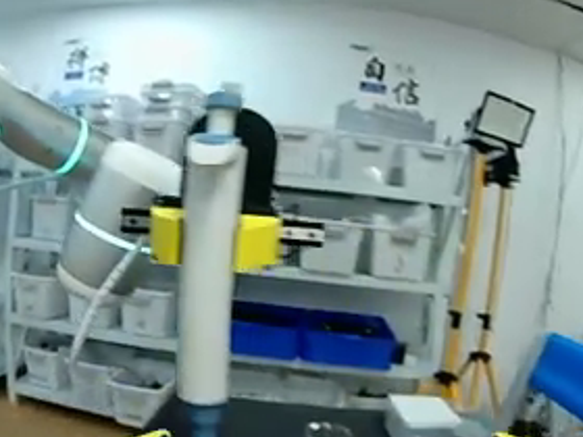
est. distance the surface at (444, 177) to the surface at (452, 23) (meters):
1.31
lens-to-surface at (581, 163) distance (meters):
2.49
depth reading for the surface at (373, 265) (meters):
1.94
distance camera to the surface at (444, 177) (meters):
1.97
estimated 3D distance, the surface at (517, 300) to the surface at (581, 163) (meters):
1.06
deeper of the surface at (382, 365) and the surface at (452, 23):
surface at (452, 23)
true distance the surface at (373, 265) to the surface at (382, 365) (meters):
0.46
